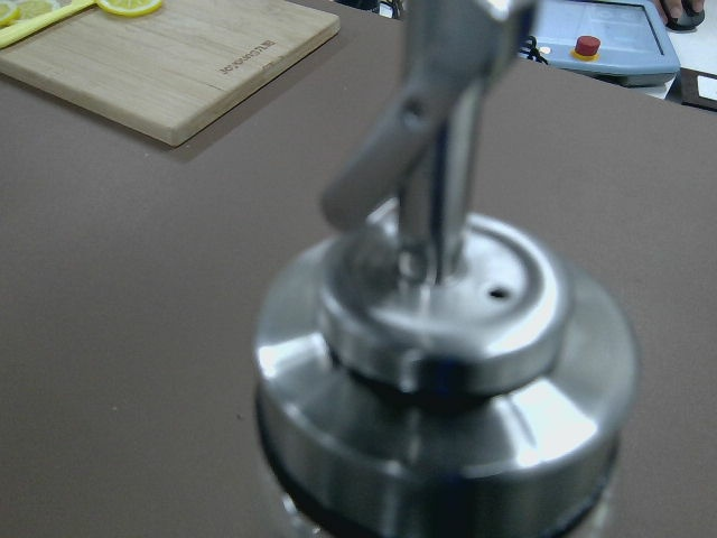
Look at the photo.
viewer distance to pixel (465, 92) (inches): 4.0
Euclidean pixel (438, 424)–pixel (80, 167) (inches): 13.9
pixel (24, 356) camera depth (inches): 10.7
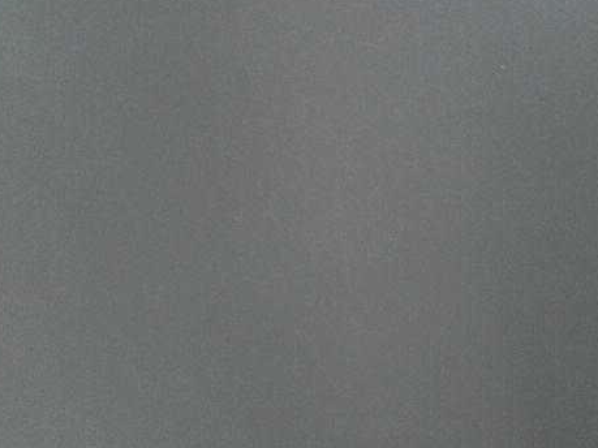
viewer distance to pixel (64, 414) (inches): 15.0
Euclidean pixel (64, 414)–pixel (199, 196) (inches): 6.3
pixel (579, 281) camera depth (inches): 14.8
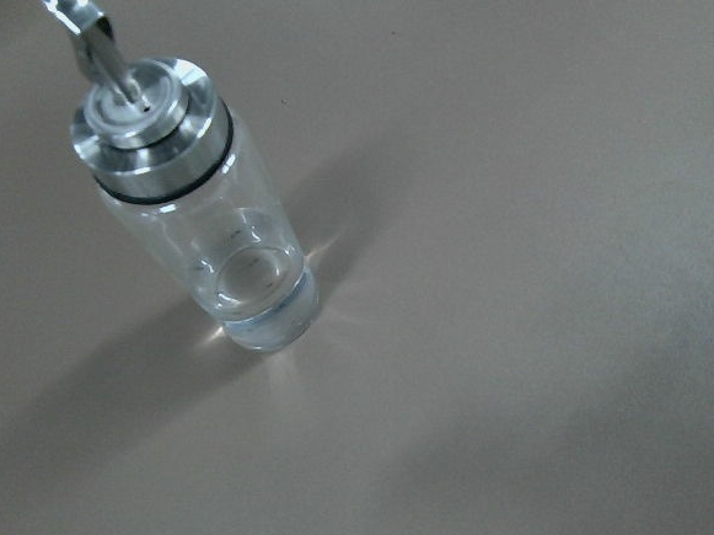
viewer distance to pixel (109, 59) (inches): 6.7
Euclidean pixel (109, 59)–pixel (387, 76) (inches): 10.1
pixel (619, 258) camera depth (inches): 12.6
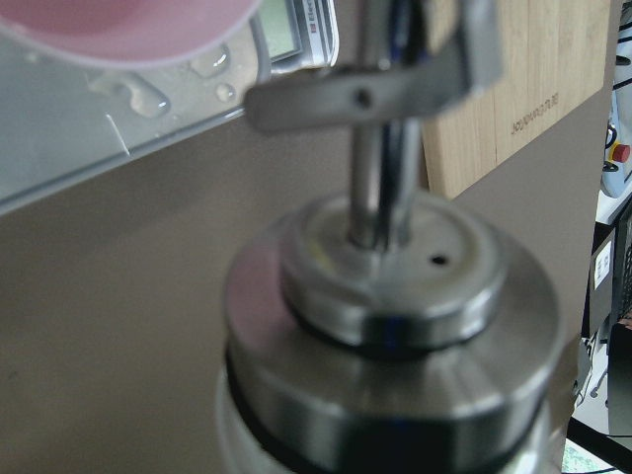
viewer distance to pixel (480, 295) (inches): 4.8
Euclidean pixel (102, 177)–pixel (73, 170) (inches): 1.7
pixel (46, 459) camera depth (inches): 9.3
